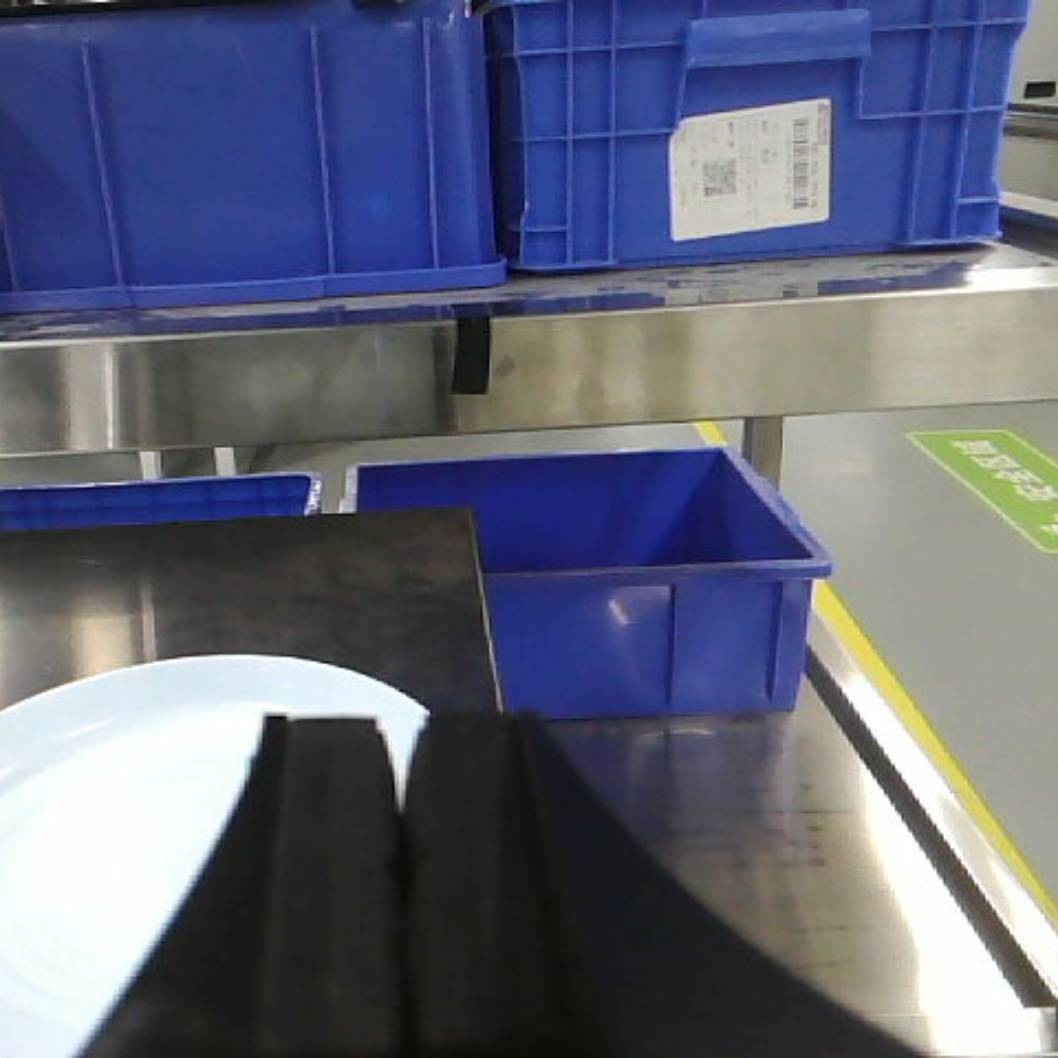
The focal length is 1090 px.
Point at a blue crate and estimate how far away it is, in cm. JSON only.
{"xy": [646, 574], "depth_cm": 106.6}
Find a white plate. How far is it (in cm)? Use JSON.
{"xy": [5, 887], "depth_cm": 32.3}
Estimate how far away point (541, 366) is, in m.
0.536
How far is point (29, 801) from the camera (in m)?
0.352
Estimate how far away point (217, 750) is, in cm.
37.5
